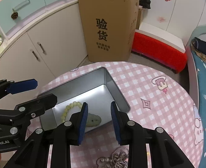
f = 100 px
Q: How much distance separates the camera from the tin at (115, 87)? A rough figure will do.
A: It's 16 centimetres away.
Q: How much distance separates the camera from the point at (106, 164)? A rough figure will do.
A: It's 14 centimetres away.
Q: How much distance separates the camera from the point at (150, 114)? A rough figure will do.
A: It's 19 centimetres away.
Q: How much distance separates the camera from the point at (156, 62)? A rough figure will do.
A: It's 118 centimetres away.
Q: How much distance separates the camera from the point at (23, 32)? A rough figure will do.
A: It's 36 centimetres away.
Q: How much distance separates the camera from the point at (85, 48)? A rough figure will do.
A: It's 105 centimetres away.
